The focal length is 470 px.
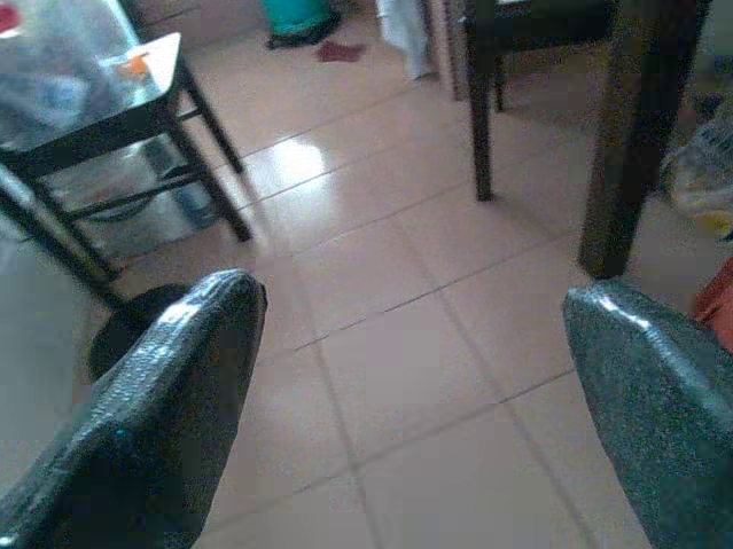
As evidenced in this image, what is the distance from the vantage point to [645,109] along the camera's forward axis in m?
0.597

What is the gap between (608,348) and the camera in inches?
3.23

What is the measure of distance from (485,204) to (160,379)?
107.2 centimetres

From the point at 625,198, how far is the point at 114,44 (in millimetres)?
1026

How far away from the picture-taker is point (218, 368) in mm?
77

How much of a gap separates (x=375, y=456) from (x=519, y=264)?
1.539 ft

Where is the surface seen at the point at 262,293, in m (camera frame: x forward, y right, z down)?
(0.105, -0.024, 0.004)

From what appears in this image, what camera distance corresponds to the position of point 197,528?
7.4 centimetres

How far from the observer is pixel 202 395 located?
0.234 feet

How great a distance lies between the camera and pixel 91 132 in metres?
0.914

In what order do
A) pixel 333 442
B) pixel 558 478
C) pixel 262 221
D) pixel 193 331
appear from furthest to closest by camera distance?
pixel 262 221 > pixel 333 442 > pixel 558 478 > pixel 193 331

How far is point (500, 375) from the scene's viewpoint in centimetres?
81.1

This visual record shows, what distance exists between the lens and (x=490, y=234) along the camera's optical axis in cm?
101.2

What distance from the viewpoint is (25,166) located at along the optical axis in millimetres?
944

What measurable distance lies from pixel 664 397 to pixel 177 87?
1.119m

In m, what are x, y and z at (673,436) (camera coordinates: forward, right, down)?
(0.067, 0.044, 0.023)

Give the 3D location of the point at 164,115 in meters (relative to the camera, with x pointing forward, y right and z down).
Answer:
(0.926, -0.406, -0.320)

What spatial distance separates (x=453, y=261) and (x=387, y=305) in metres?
0.171

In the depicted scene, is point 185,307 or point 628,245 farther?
point 628,245

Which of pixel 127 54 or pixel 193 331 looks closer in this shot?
pixel 193 331

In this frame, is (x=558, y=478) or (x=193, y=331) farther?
(x=558, y=478)

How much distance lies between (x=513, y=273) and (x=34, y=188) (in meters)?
1.028

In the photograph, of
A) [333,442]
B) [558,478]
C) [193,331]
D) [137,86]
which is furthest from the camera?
[137,86]
